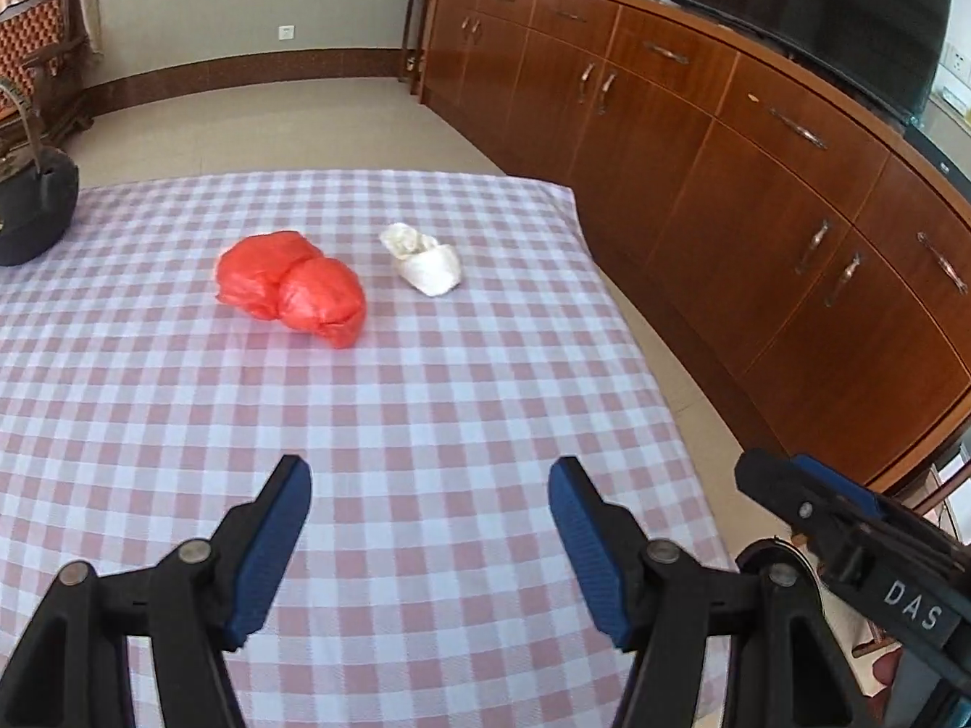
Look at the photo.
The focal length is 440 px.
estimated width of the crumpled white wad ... 1.5 inches.
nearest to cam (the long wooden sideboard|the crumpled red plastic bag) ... The crumpled red plastic bag.
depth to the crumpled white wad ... 12.4 inches.
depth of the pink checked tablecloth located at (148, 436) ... 8.7 inches.
